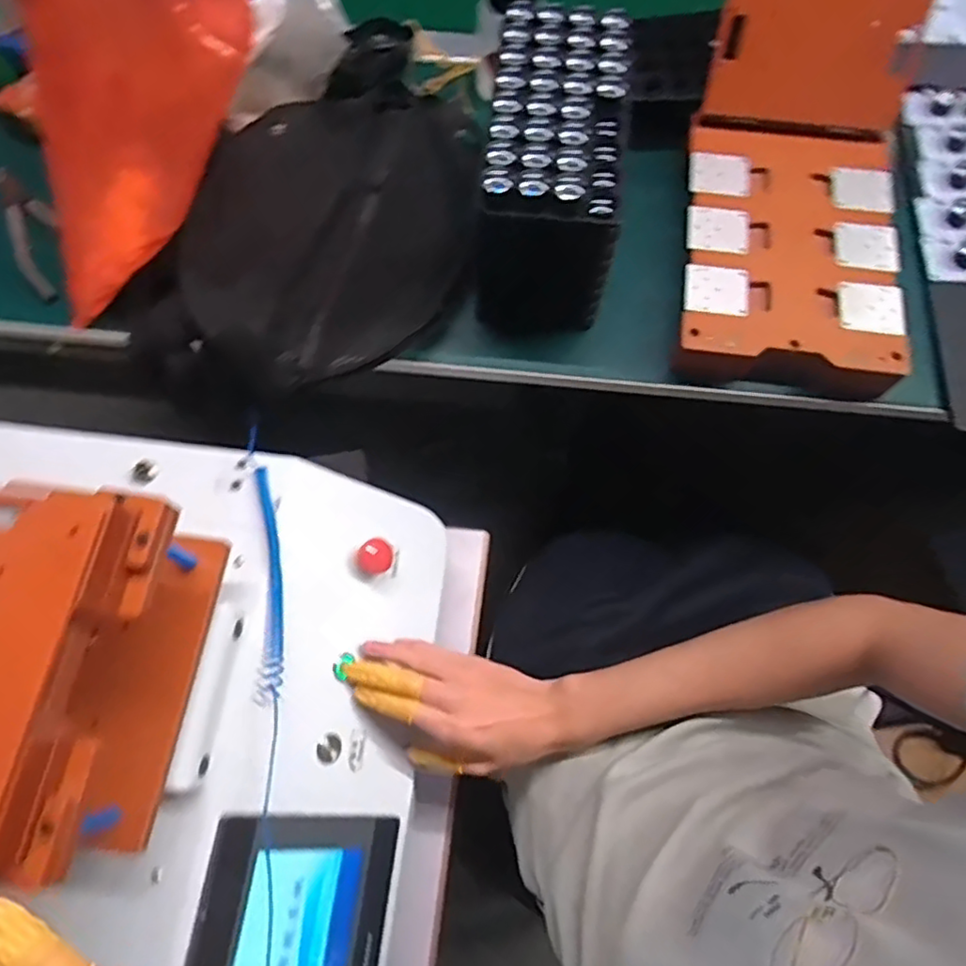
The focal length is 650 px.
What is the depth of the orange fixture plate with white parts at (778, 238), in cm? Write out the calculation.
Endpoints: (810, 131), (810, 391)
True size ≈ 22.3 cm
Apparent size = 391 − 131 = 260 px
Distance = focal length × true size / apparent size = 650 × 22.3 / 260 = 55.8 cm
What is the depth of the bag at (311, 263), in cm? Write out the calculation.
Endpoints: (176, 244), (476, 244)
True size ≈ 25.1 cm
Apparent size = 476 − 176 = 300 px
Distance = focal length × true size / apparent size = 650 × 25.1 / 300 = 54.4 cm
